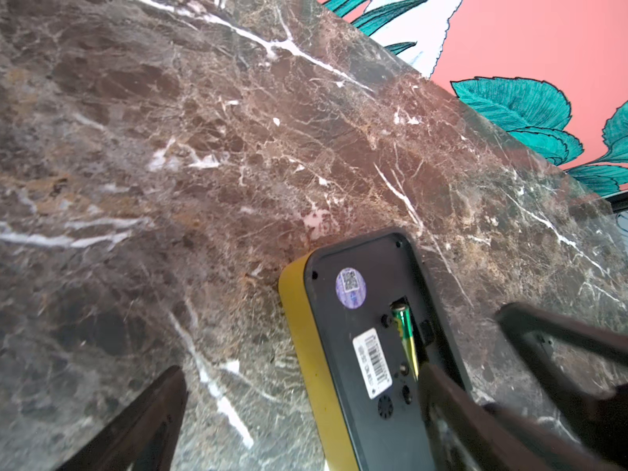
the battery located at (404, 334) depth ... 7.1 inches
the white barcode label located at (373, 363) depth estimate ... 6.4 inches
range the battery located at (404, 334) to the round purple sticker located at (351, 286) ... 1.9 inches
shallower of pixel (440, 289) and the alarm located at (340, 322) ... the alarm located at (340, 322)
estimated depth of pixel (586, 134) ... 19.5 inches
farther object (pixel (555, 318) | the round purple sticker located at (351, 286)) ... the round purple sticker located at (351, 286)
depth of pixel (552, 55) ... 14.7 inches
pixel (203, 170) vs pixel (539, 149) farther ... pixel (539, 149)
